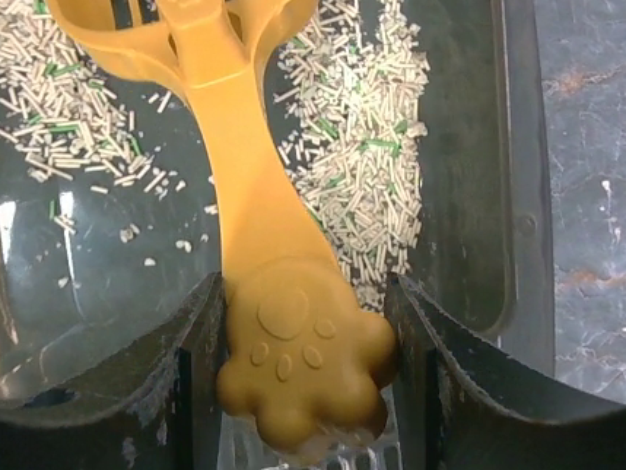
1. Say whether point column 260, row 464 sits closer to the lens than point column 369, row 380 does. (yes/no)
No
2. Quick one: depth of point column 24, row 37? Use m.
0.231
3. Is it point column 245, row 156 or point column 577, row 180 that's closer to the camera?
point column 245, row 156
